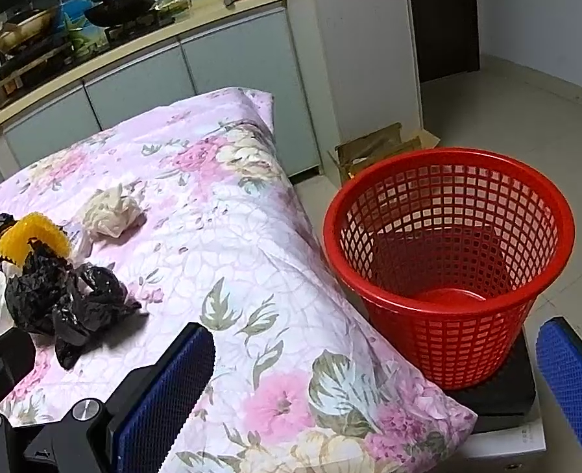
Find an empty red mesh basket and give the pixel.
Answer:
(448, 257)

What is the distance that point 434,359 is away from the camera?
0.999 ft

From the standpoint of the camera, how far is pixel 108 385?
239 millimetres

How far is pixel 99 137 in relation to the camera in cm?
64.1

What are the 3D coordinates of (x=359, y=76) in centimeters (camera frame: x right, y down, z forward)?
(20.1, -49.7, 116.2)

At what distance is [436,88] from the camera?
2068mm

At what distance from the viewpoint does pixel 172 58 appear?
119.9 cm

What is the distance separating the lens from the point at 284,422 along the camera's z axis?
194 mm

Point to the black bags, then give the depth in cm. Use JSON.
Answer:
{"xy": [62, 296], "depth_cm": 28.5}

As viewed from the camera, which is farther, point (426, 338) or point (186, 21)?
point (186, 21)

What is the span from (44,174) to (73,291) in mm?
465

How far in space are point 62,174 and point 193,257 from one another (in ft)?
1.342

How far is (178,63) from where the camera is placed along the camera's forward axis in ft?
3.996

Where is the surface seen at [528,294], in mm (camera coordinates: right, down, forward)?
(150, 39, 222)

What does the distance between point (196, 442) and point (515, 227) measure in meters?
0.336

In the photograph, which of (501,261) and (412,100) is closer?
(501,261)

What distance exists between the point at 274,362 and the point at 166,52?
48.82 inches

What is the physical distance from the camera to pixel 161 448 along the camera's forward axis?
0.268 feet
